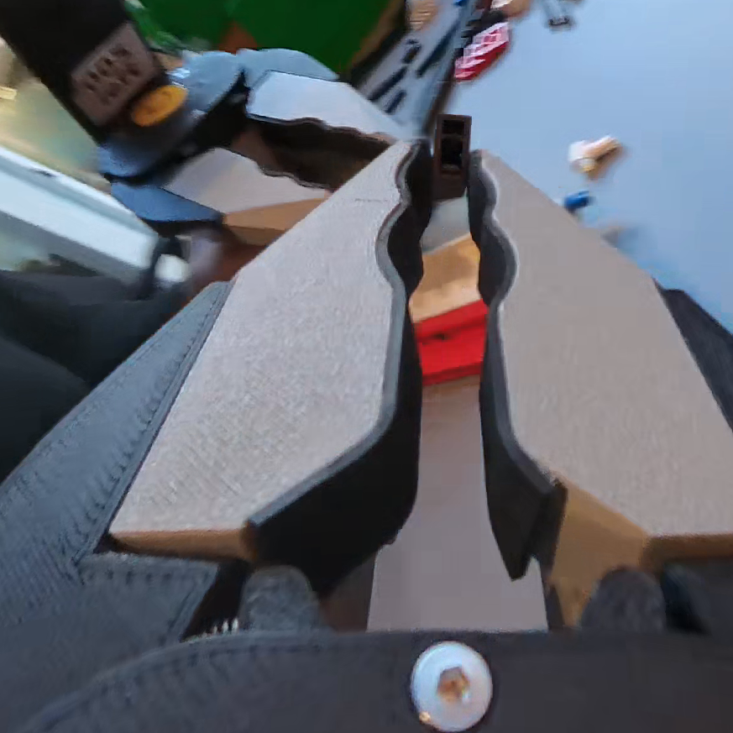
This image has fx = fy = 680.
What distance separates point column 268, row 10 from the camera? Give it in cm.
It's roughly 48.4 cm from the lens.

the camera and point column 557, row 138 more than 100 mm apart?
Yes

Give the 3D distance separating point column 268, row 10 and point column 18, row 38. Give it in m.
Roughly 0.287 m in a straight line.

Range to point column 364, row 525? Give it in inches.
I'd estimate 3.0 in.

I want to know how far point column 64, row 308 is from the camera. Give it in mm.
Its depth is about 443 mm.

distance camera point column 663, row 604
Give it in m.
About 0.064 m from the camera.

